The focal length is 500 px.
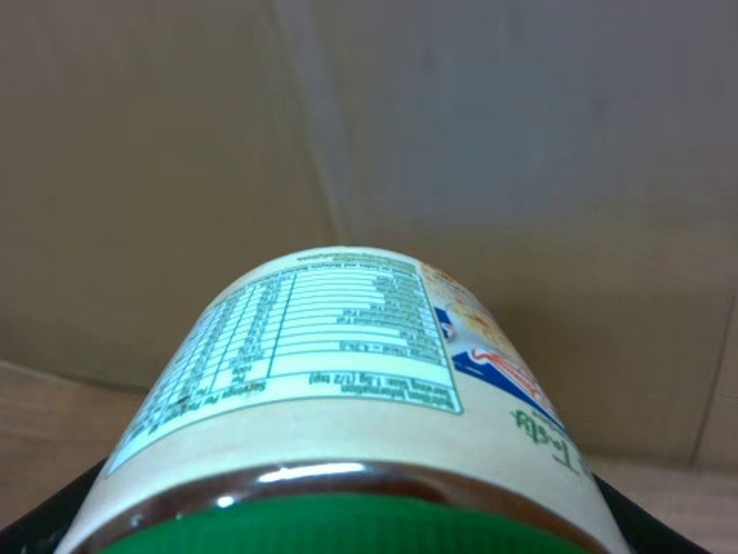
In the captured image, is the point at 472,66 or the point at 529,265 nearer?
the point at 472,66

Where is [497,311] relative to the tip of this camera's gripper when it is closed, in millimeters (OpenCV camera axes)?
(57, -20, 112)

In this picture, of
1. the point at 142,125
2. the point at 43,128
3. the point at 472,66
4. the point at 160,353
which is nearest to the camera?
the point at 472,66

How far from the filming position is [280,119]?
0.18 m

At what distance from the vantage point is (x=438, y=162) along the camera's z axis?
172 mm

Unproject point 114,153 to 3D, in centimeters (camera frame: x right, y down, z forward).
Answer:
(-11.5, -5.6, 21.8)

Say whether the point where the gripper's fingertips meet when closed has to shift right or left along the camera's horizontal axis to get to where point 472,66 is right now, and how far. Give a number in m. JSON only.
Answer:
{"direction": "right", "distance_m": 0.035}

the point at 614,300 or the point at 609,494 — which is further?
the point at 614,300

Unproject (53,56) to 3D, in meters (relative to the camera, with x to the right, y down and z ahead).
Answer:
(-0.129, -0.090, 0.195)

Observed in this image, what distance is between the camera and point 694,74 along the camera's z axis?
13.5cm

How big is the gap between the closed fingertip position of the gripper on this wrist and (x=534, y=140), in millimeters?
115

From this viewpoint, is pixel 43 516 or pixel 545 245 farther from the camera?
pixel 545 245

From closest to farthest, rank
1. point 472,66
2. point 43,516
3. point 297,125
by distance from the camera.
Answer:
point 43,516, point 472,66, point 297,125

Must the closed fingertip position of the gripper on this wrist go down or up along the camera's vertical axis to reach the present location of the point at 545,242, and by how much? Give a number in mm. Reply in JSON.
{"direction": "up", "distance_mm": 47}

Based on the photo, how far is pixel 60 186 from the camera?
24.5cm

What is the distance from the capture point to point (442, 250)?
0.642 ft

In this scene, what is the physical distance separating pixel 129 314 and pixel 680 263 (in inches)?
11.09

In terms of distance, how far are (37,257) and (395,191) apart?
0.785 ft

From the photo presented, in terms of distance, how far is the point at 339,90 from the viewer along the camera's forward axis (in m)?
0.17

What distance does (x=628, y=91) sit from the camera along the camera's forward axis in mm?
142

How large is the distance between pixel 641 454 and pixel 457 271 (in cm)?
12.7

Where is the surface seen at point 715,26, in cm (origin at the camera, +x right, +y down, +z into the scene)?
(8.7, -6.3, 12.8)

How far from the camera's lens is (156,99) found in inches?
7.60

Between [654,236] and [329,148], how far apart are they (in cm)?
11.4

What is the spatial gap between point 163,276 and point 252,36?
14.5 cm

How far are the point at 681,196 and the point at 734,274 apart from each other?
0.115ft

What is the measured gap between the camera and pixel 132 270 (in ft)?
0.88
